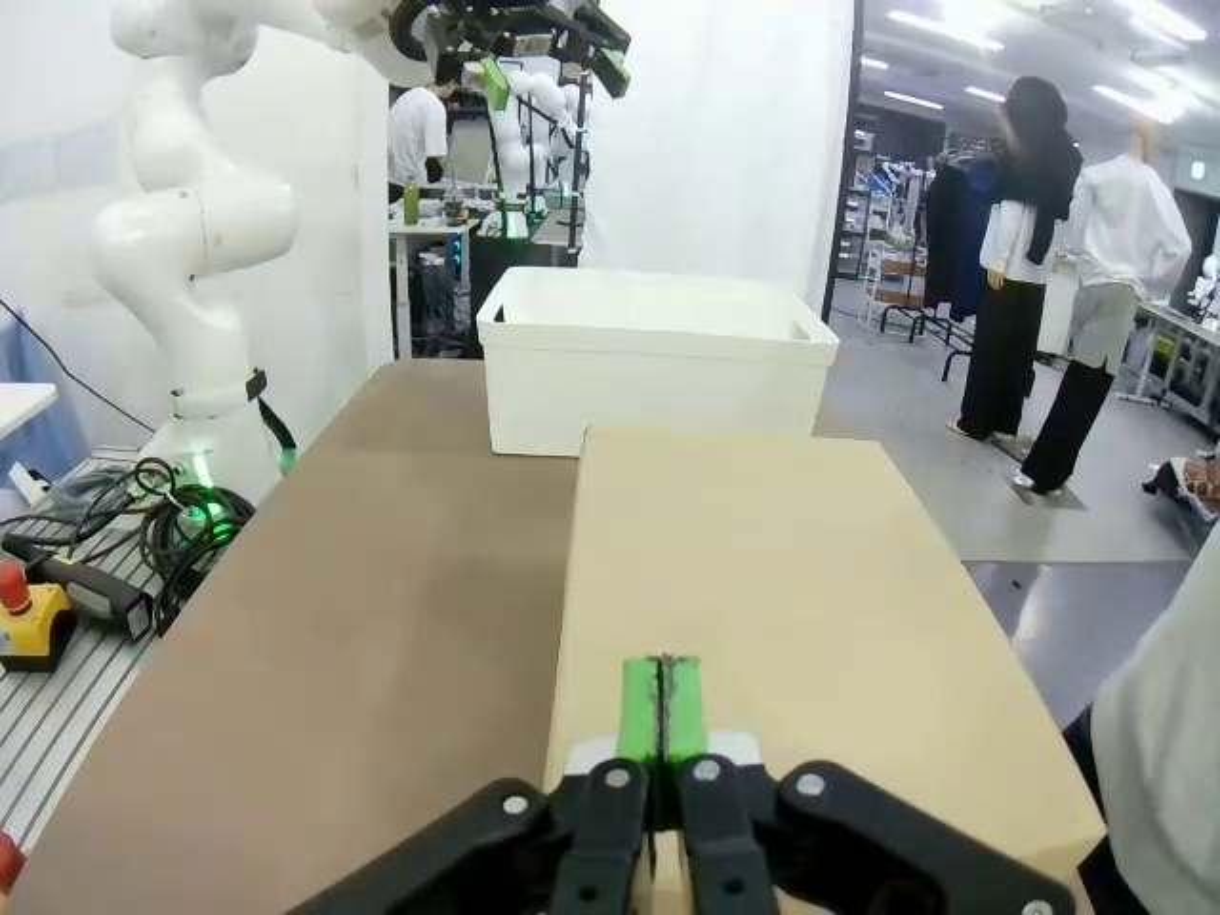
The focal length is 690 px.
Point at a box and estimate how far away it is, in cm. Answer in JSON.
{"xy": [586, 347], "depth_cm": 63.5}
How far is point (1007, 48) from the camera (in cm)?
374.5
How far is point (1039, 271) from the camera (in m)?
2.420
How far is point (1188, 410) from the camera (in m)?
3.548
